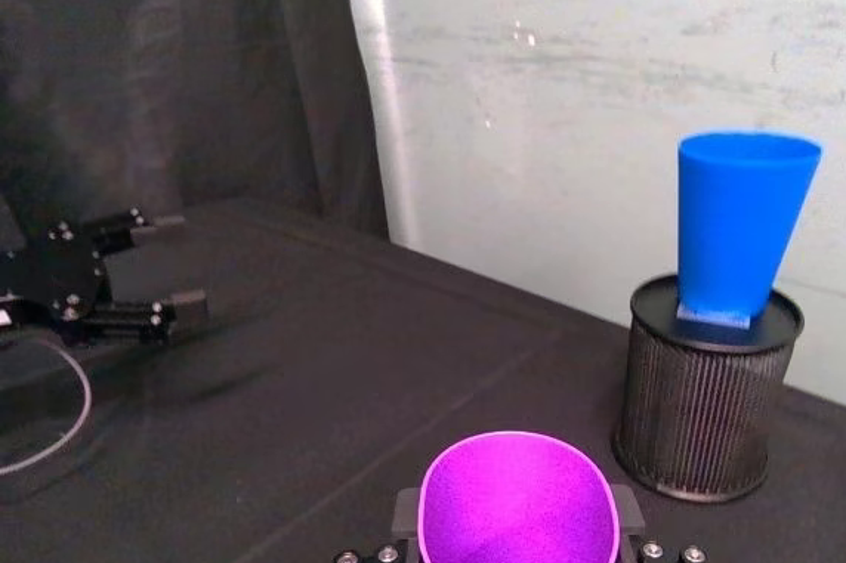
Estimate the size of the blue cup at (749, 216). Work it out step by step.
Actual size ≈ 9.5 cm
Edges: (749, 132), (749, 318)
Size in pixels = 318 - 132 = 186 px
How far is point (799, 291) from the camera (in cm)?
62.7
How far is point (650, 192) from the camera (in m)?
0.710
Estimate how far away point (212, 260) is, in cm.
64.2
